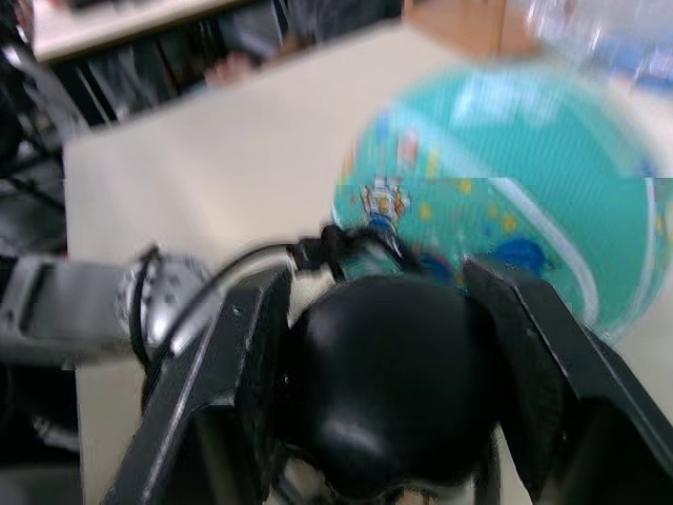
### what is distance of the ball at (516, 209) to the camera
163 mm

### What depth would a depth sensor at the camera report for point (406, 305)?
80 mm

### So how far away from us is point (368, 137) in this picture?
208 mm

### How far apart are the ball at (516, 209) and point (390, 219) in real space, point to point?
53 mm

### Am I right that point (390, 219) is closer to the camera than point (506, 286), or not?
no

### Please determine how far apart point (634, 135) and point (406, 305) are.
159 mm

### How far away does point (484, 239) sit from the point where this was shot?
168 mm

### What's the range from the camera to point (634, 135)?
173 mm

